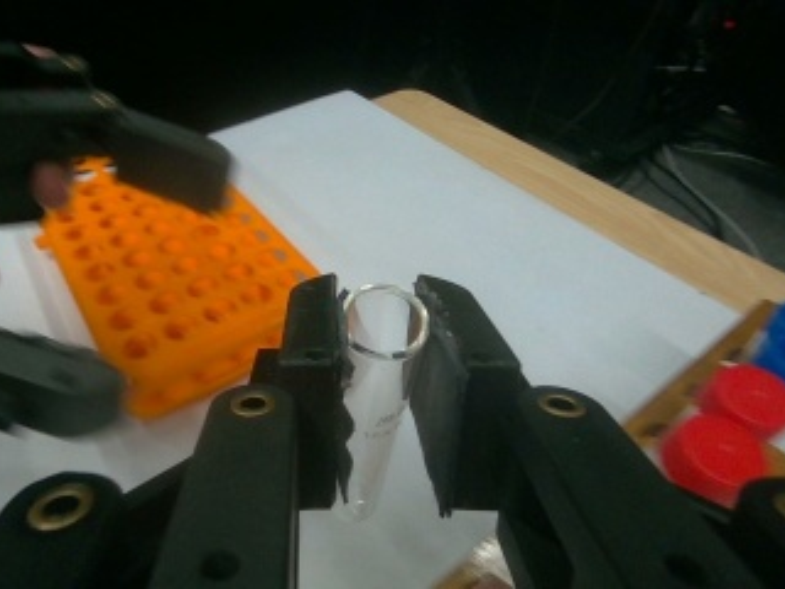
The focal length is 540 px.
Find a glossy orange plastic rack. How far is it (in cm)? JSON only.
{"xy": [180, 276], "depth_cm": 30.5}
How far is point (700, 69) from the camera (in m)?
1.527
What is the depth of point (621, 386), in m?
0.304
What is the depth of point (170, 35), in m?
0.929
